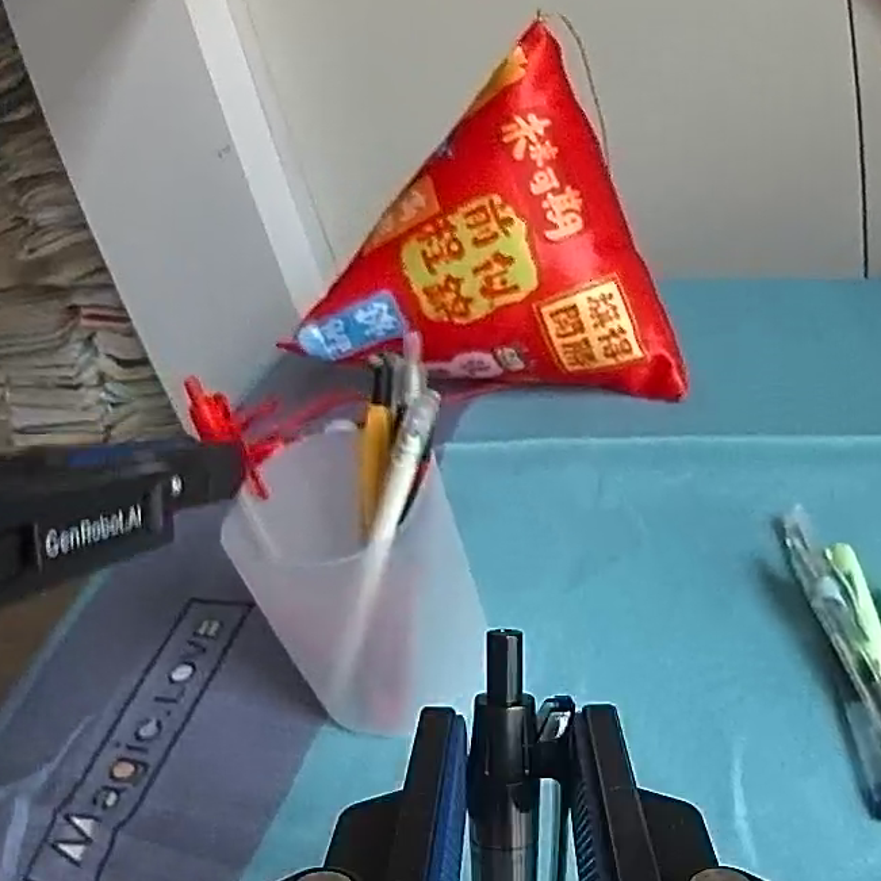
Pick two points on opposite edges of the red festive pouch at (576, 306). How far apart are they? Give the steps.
Real size ~ 17.7 cm
Edges: (413, 179), (684, 390)
Size in the image = sqrt((684 - 413)**2 + (390 - 179)**2) = 343 px
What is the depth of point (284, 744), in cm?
31.1
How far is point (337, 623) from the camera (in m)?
0.261
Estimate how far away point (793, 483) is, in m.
0.358
